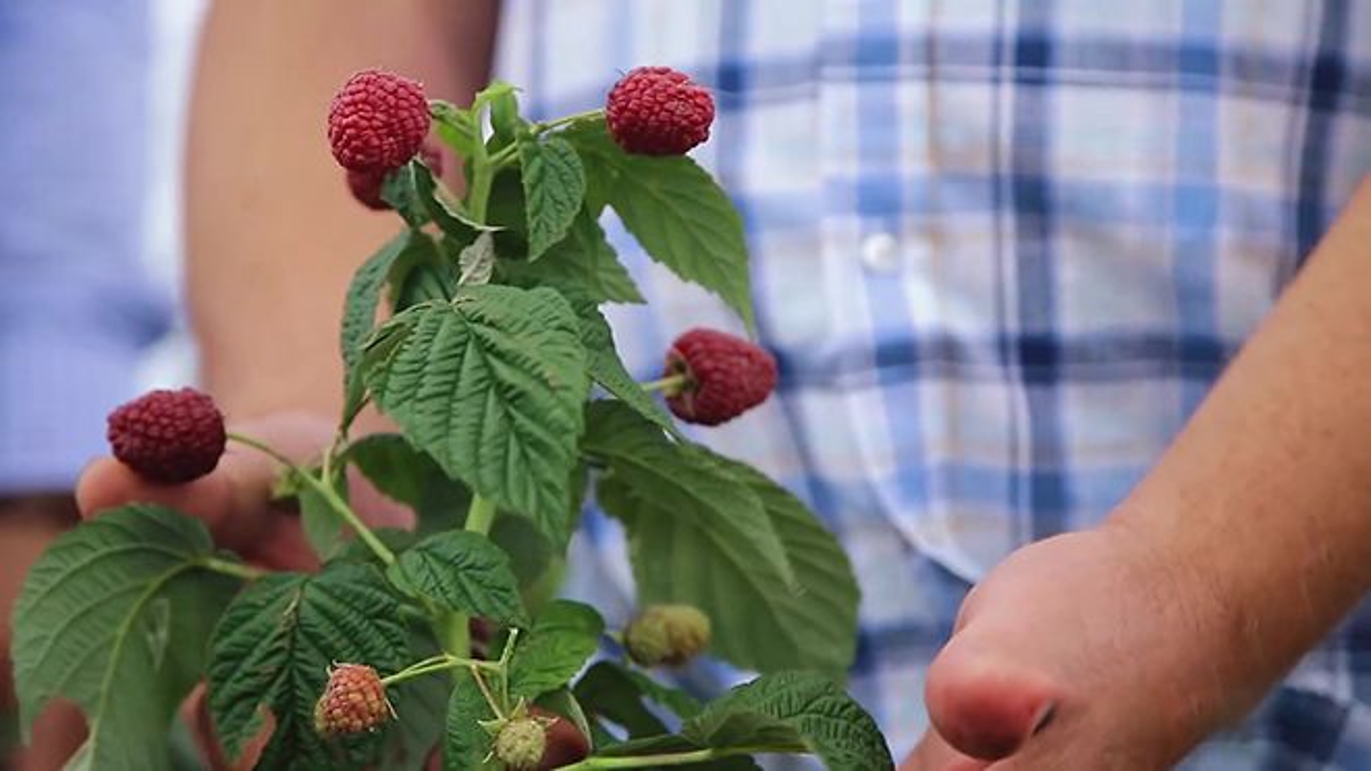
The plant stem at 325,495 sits 69.4 cm from the camera.
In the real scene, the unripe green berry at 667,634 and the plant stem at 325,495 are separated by 7.1 cm, point to point.
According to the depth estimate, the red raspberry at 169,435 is 70.3 cm from the camera.
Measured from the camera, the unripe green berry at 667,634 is 69.6 cm away.
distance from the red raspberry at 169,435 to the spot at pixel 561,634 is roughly 10.0 cm
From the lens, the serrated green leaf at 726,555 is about 71.6 cm away.
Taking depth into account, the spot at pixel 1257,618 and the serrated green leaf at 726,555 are 10.6 cm apart.
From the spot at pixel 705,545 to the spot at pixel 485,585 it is 7.8 cm.
